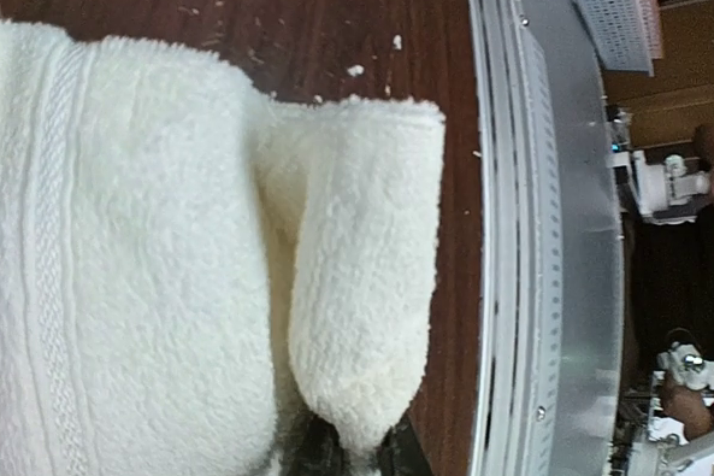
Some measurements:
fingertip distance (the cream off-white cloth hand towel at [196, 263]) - 5.9 centimeters
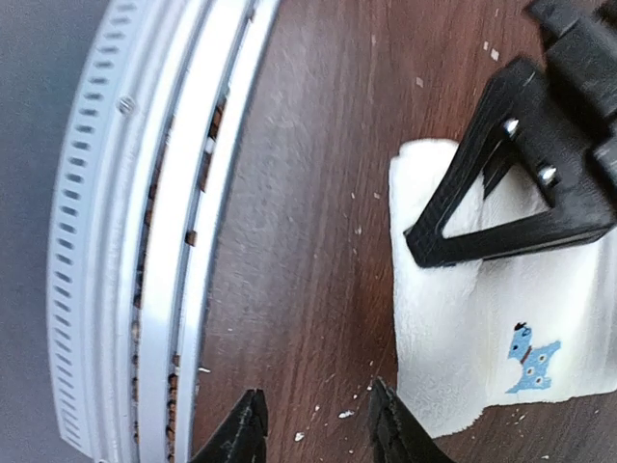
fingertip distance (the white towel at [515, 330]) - 11.8 centimeters
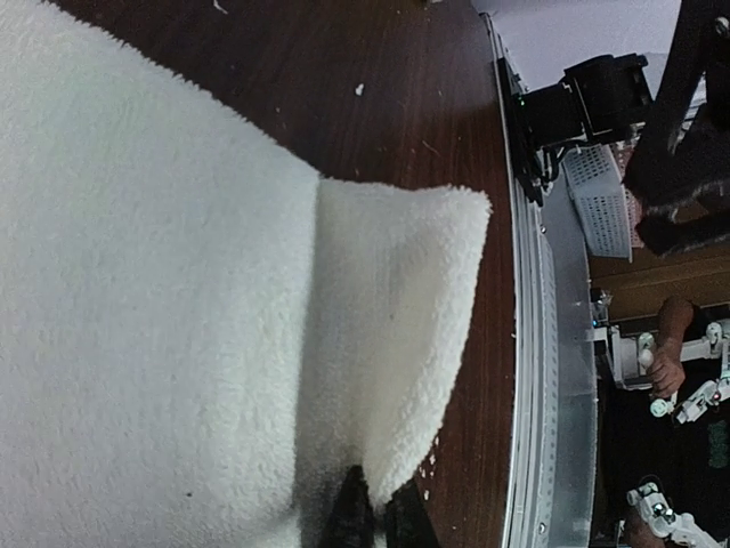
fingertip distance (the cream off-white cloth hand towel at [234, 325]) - 5.6 centimeters
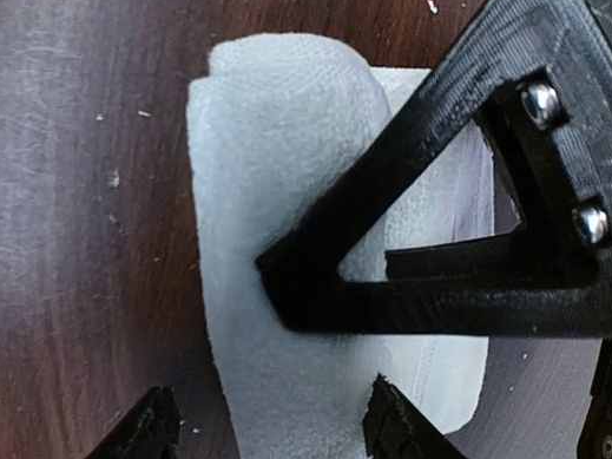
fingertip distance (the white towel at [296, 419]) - 0.8 centimeters
